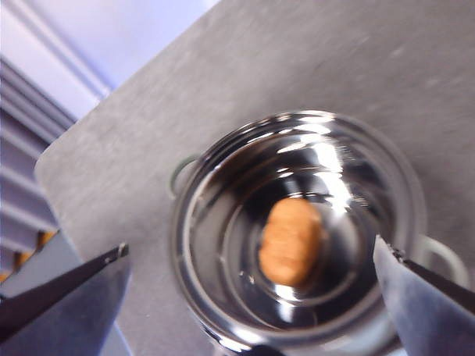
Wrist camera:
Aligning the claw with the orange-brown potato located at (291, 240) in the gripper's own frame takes 3 cm to the right and 10 cm down.
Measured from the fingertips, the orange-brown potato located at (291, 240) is 21 cm away.
